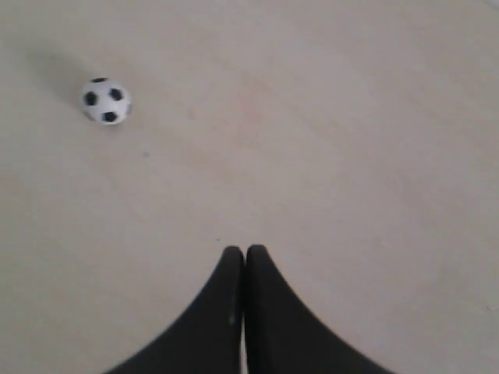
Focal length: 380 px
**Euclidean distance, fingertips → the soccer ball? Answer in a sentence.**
I estimate 20.7 centimetres.

